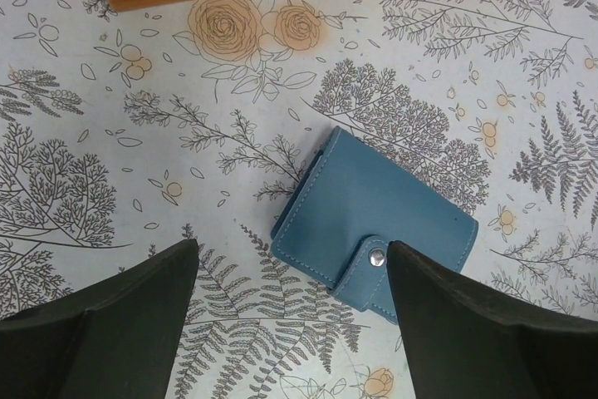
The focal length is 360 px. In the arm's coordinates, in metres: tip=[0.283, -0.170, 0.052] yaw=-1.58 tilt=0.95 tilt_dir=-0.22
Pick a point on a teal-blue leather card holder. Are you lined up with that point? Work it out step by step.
Teal-blue leather card holder: pixel (361, 205)
Going straight down, the gripper lands at: (277, 243)
Gap right in the image ~ 0.045 m
Gap up in the image ~ 0.019 m
Image right, in the arm's axes = (cos(yaw), sin(yaw)) = (cos(-1.58), sin(-1.58)) = (-0.009, -1.000)
Image up, in the arm's axes = (-sin(yaw), cos(yaw)) = (1.000, -0.009)
Move = gap right * image right + gap up * image up = 0.045 * (-0.009, -1.000) + 0.019 * (1.000, -0.009) = (0.019, -0.045) m
Goal = tip + move = (0.283, -0.170) + (0.019, -0.045) = (0.302, -0.215) m
Length of the move = sqrt(0.019**2 + (-0.045)**2) = 0.049 m
Lined up (within 0.02 m)? 0.049 >= 0.02, so no
